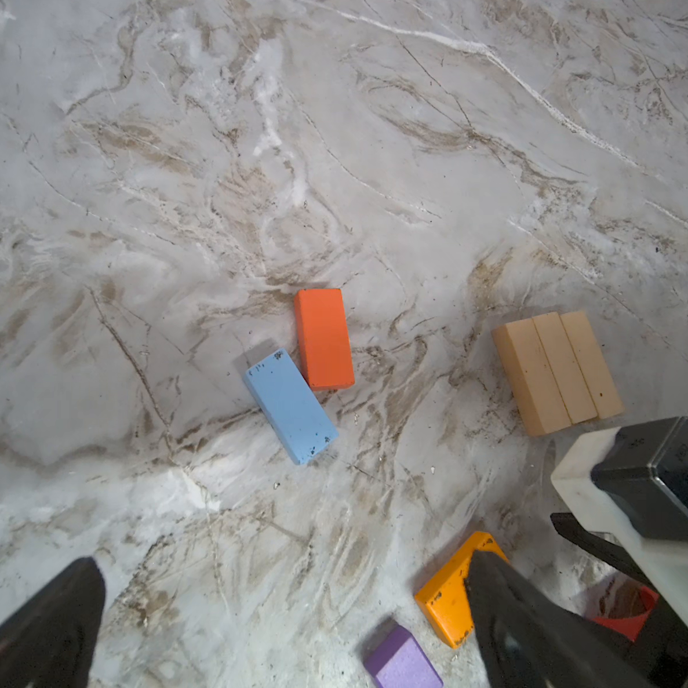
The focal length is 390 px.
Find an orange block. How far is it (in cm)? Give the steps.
Position in the image: (319, 305)
Edge pixels: (316, 289), (330, 389)
Apparent span = sqrt((330 - 316)**2 + (389 - 289)**2) = 101 px
Real span ~ 6.1 cm
Depth = focal length * real span / apparent span = 390 * 6.1 / 101 = 23.6 cm
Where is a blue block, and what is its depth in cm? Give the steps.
Position in the image: (284, 396)
Edge pixels: (261, 361), (319, 452)
Apparent span = sqrt((319 - 261)**2 + (452 - 361)**2) = 108 px
Real span ~ 6.0 cm
Depth = focal length * real span / apparent span = 390 * 6.0 / 108 = 21.7 cm
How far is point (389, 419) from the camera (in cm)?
25.8
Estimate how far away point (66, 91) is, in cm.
26.7
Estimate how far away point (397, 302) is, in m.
0.282
